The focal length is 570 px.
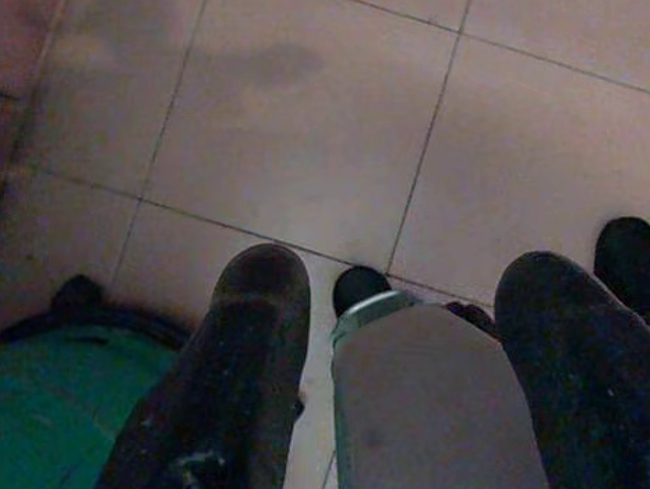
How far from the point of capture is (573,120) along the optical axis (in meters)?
0.616

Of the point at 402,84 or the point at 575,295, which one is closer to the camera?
the point at 575,295

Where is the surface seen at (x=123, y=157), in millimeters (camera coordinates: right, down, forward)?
(-225, -98, 642)

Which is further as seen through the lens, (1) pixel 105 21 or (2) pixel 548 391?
(1) pixel 105 21

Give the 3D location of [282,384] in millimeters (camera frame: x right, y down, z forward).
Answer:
(-5, 18, 73)

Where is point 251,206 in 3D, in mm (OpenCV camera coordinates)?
(-82, -43, 636)

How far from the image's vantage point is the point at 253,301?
0.264 ft

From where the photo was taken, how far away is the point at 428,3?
62.6 cm

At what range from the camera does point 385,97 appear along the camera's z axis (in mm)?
630

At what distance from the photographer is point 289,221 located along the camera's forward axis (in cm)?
63.4

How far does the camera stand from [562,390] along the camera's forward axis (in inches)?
2.82

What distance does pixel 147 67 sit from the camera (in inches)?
25.27

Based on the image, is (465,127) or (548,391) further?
(465,127)

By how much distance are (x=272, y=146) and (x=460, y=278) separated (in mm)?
260

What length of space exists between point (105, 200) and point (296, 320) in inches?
24.00

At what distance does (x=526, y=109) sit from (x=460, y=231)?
15.8 cm

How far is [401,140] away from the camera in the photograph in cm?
62.9

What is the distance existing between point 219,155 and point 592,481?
1.992 ft

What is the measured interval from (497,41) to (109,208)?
47.7cm

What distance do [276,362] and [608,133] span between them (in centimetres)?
65.1

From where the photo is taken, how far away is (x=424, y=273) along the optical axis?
2.051 ft
